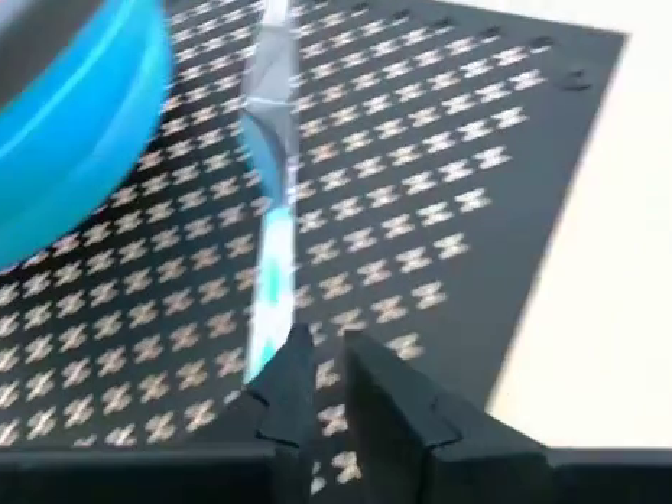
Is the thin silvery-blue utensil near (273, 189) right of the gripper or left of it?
I'm going with left.
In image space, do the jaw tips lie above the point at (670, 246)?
No.
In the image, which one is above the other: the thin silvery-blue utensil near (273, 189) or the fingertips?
In the image, the thin silvery-blue utensil near (273, 189) is above the fingertips.
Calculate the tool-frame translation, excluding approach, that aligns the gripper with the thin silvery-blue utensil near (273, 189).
It's 12 millimetres to the left and 29 millimetres up in the gripper's frame.
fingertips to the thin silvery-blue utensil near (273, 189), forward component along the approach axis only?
I'd say 41 millimetres.
